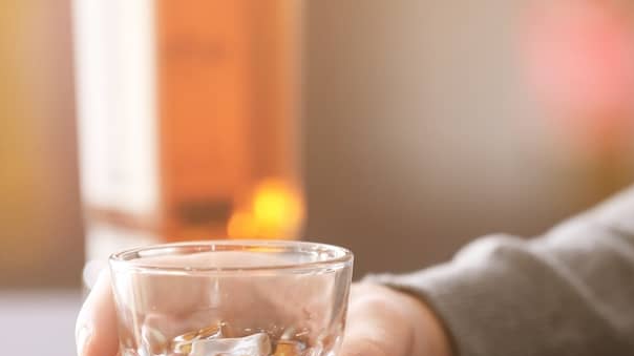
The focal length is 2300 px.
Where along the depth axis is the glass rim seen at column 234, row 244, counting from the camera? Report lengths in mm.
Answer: about 856 millimetres
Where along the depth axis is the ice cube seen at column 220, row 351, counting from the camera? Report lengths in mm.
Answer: about 798 millimetres
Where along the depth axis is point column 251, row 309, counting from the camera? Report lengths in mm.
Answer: about 796 millimetres
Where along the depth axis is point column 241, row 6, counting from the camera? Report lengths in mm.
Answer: about 1272 millimetres
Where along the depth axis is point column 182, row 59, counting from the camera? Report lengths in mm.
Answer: about 1269 millimetres
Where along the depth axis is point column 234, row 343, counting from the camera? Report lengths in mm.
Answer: about 799 millimetres
